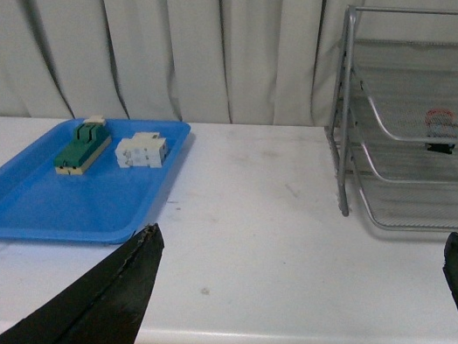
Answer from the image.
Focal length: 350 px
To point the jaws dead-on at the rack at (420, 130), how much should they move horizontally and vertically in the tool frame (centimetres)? Shift 16.5 centimetres right and 10.2 centimetres down.
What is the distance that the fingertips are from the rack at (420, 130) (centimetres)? 33.7 centimetres in a straight line.
